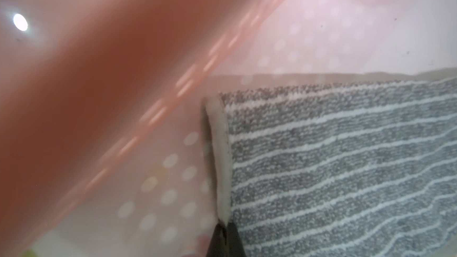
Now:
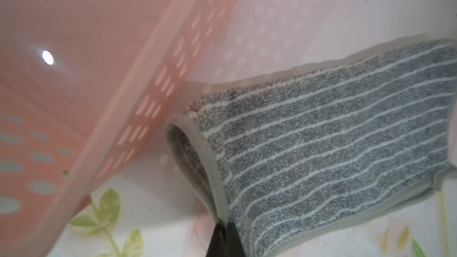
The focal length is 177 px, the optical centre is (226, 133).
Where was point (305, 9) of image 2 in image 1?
[361, 30]
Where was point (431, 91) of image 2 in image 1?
out of view
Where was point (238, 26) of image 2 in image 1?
[276, 28]
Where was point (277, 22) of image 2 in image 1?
[326, 37]
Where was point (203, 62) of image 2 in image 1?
[217, 66]
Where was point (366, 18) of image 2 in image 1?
[423, 61]
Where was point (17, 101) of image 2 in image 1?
out of view
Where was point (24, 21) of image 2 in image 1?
out of view
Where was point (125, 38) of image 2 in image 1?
out of view
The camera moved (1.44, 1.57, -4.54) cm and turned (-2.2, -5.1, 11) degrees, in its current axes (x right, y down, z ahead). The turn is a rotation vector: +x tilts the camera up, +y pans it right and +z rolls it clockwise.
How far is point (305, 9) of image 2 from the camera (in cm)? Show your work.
Same point in image 1: (361, 30)
Lens distortion: small, but non-square pixels can throw off triangulation
Estimated depth ≈ 14.4 cm
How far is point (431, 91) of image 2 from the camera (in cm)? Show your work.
Same point in image 1: out of view, so can't triangulate
Estimated depth ≈ 15.7 cm
